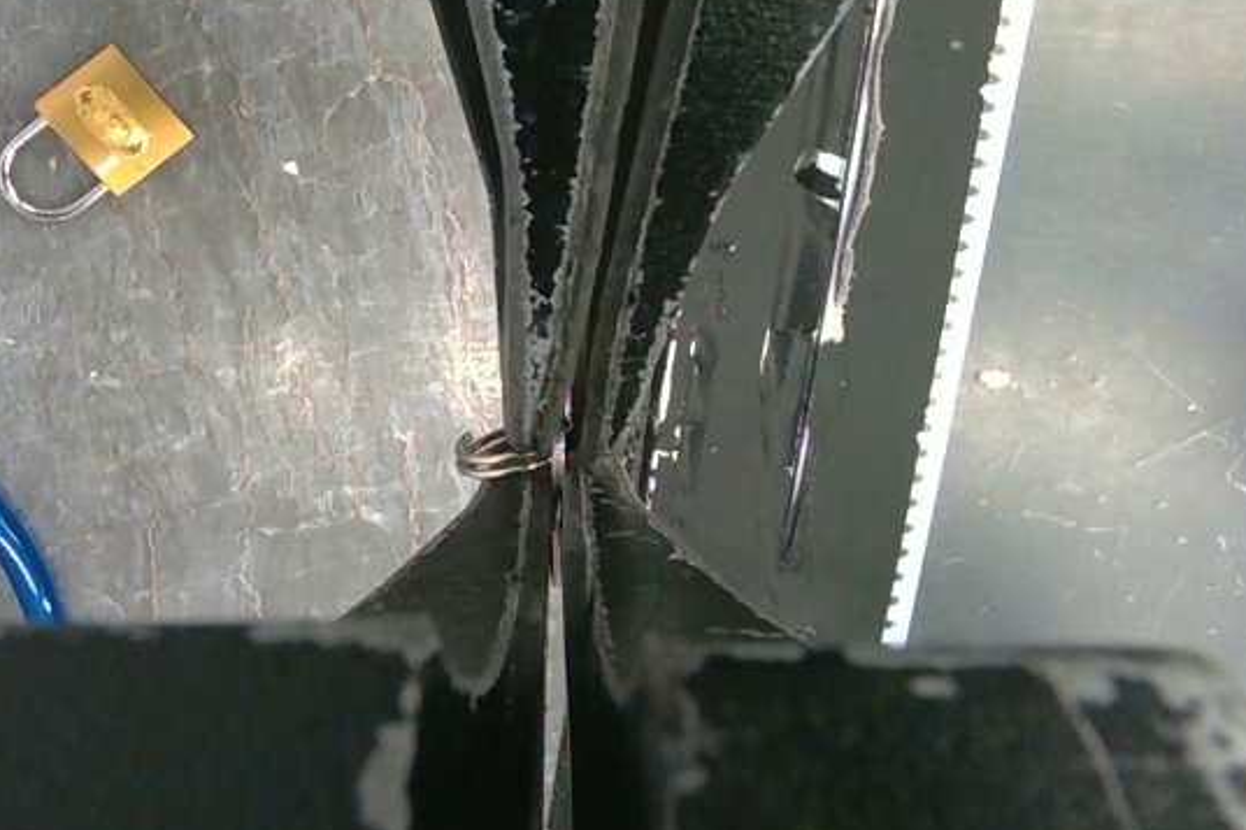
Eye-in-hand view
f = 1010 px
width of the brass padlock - 3.6 centimeters
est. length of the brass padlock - 6.0 centimeters
